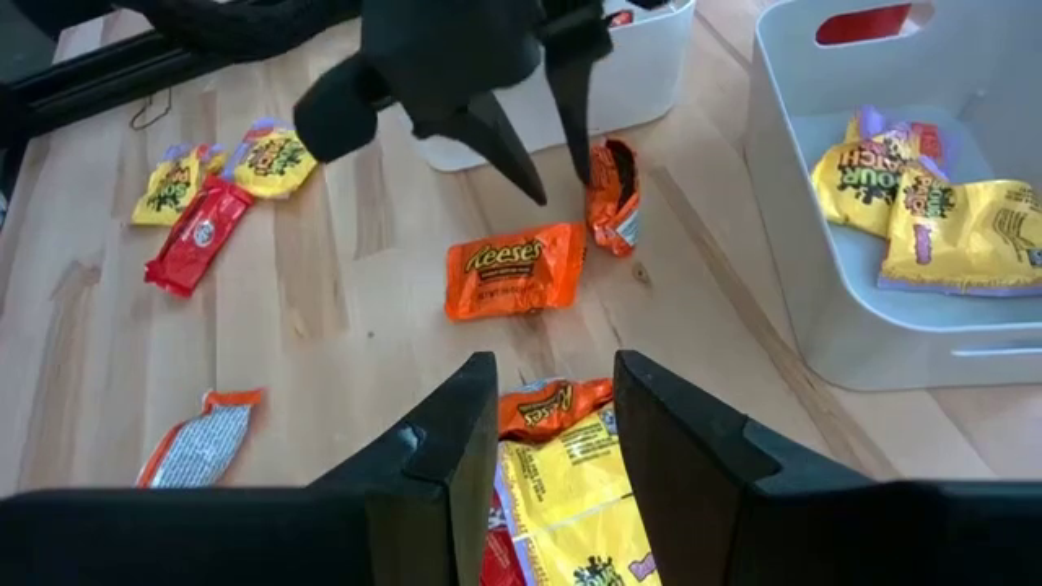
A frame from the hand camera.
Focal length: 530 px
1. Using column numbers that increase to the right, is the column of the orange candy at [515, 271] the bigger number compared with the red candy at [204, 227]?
Yes
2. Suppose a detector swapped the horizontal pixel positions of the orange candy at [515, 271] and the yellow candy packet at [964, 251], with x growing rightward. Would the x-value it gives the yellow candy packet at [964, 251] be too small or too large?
Too small
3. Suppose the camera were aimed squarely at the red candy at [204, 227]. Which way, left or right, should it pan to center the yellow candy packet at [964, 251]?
Right
